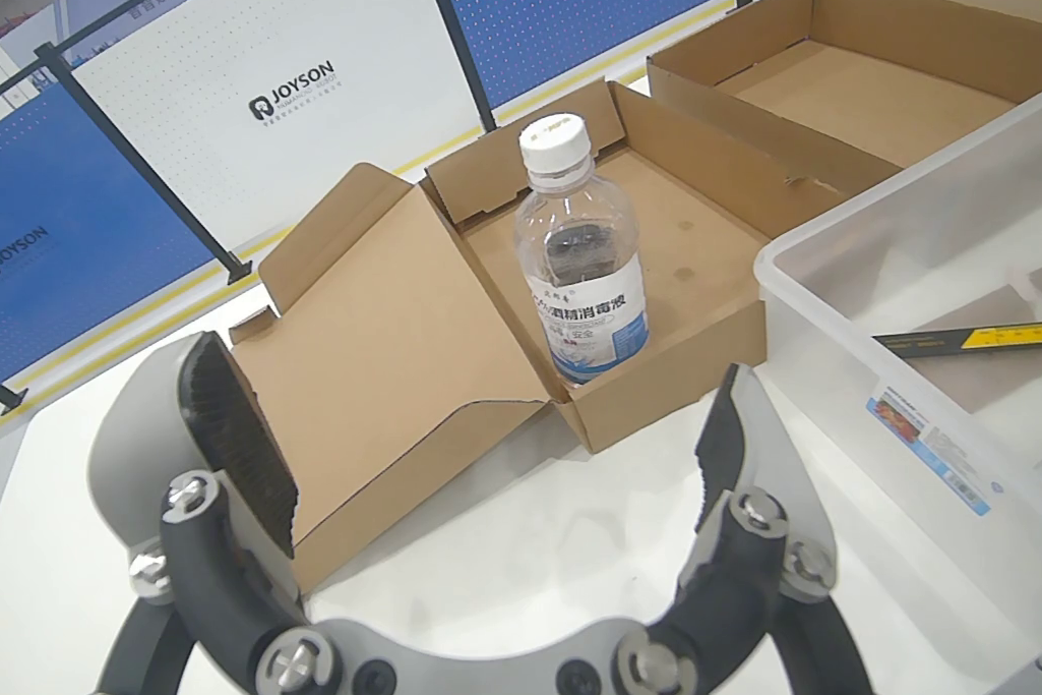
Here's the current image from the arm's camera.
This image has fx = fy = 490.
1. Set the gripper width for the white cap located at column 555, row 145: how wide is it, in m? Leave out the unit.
0.029
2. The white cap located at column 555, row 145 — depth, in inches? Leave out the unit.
8.3
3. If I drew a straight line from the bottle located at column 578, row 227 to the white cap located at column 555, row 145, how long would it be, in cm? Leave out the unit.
4.1
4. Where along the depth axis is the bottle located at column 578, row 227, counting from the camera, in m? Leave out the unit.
0.233
